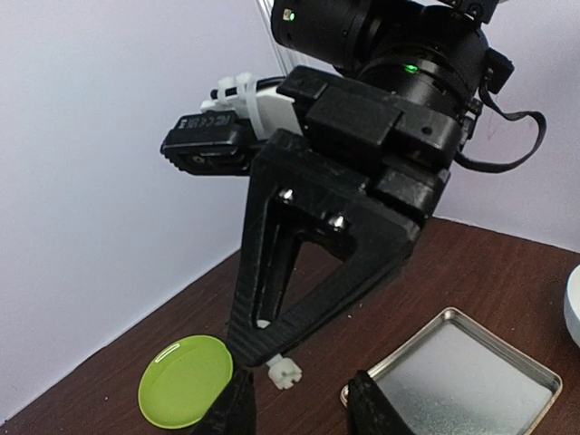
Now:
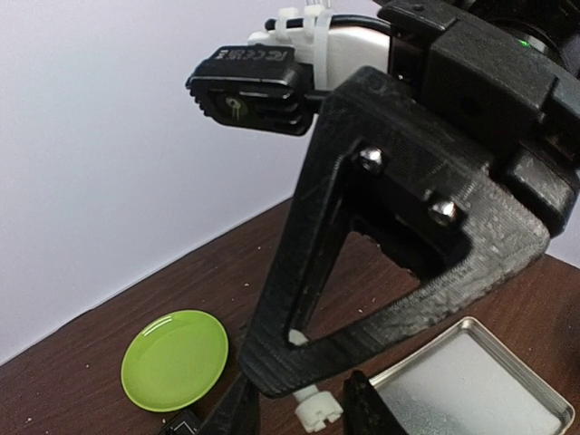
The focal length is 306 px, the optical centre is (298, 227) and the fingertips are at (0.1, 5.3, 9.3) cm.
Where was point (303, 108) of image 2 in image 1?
[249, 156]
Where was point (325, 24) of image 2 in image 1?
[253, 89]
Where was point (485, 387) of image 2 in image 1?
[472, 369]
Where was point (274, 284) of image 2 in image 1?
[240, 289]
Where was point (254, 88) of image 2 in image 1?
[210, 149]
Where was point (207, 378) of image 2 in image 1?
[216, 392]
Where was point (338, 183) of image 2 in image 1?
[269, 216]
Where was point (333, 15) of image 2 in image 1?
[258, 81]
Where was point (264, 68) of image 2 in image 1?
[214, 132]
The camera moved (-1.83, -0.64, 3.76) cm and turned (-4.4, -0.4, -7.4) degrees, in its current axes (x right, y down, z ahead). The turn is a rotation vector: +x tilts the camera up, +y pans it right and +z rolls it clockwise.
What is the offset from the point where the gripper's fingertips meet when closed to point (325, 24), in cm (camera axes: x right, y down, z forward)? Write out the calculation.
Match in image 1: (253, 89)
Lens distortion: too large to triangulate
Estimated depth ≈ 9.2 cm
Right of the camera ≈ 1.0 cm
Down from the camera ≈ -7.2 cm
Offset = (right, down, depth) - fingertips = (1.0, -7.2, 9.2) - (0.1, 5.3, 9.3) = (0.9, -12.5, -0.1) cm
Between the fingers? no
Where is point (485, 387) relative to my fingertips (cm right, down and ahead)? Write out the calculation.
Match in image 1: (472, 369)
Lens distortion: too large to triangulate
Estimated depth ≈ 23.1 cm
Right of the camera ≈ 18.2 cm
Down from the camera ≈ 15.6 cm
Offset = (right, down, depth) - fingertips = (18.2, 15.6, 23.1) - (0.1, 5.3, 9.3) = (18.1, 10.3, 13.8) cm
Between the fingers? no
